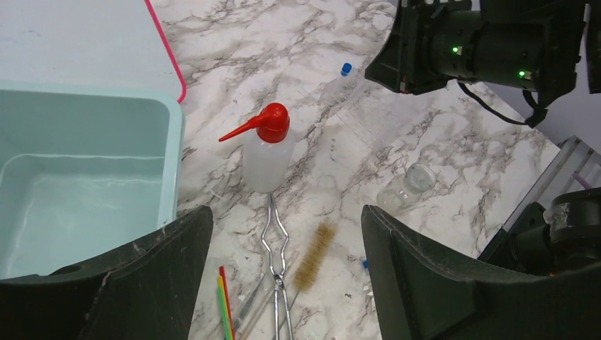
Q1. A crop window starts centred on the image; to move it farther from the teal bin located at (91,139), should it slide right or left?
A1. right

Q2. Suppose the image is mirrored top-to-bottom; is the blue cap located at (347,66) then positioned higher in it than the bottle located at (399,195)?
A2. no

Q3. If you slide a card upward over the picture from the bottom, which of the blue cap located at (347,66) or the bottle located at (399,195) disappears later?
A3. the blue cap

